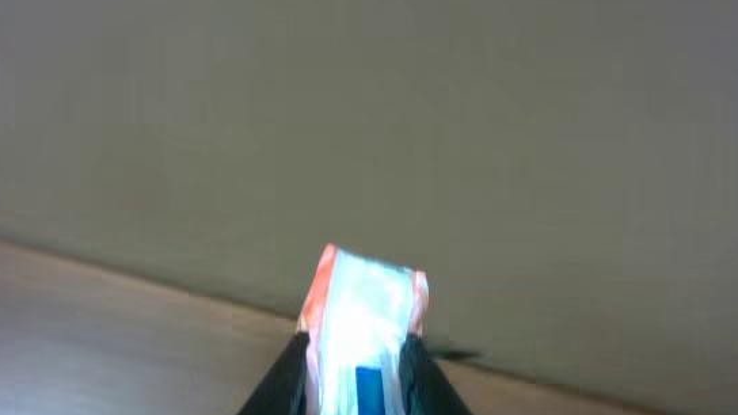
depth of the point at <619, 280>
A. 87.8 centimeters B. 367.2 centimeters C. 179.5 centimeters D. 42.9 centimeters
D. 42.9 centimeters
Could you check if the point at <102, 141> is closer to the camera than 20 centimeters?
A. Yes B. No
B. No
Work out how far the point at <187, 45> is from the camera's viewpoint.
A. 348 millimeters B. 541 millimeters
A. 348 millimeters
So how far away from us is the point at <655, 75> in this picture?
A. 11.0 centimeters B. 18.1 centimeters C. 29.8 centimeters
C. 29.8 centimeters
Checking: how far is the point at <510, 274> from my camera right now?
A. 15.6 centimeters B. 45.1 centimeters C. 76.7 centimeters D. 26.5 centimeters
B. 45.1 centimeters
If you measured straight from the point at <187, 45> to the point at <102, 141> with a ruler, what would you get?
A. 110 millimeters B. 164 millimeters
B. 164 millimeters
